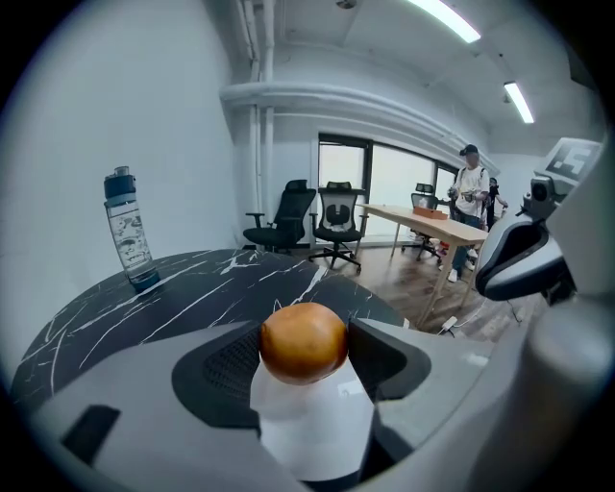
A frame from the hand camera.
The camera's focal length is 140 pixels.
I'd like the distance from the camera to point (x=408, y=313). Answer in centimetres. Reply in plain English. Looks like 107.5 cm.
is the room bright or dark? bright, with ceiling lights on
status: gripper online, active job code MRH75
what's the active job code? MRH75
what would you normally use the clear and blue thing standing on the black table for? holding drinking water
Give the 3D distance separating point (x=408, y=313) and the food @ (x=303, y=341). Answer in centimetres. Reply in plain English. It comes to 145.7 cm.
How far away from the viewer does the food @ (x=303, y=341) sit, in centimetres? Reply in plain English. About 7.1 cm from the camera.
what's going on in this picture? a robot gripper is holding a round orange-brown object near a black marble-patterned table, with office chairs, a wooden table and people in the background.
